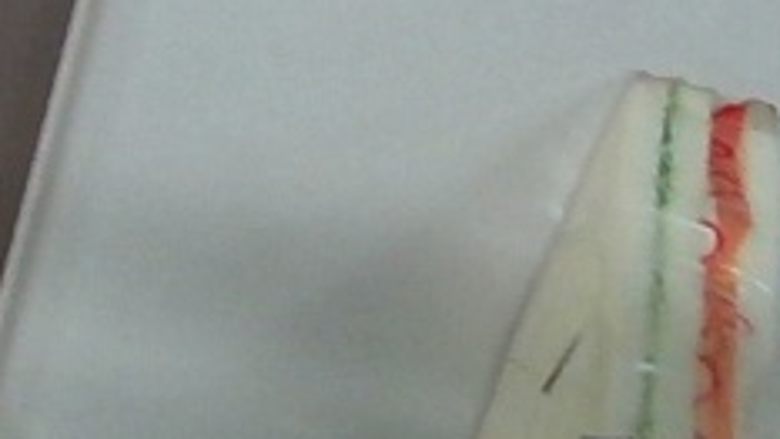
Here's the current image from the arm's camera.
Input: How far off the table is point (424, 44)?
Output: It's 0.0 centimetres up.
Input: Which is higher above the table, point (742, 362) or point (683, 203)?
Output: Point (742, 362) is higher.
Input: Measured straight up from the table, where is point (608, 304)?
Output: It's 3.8 centimetres up.
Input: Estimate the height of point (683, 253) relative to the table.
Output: It's 4.1 centimetres up.
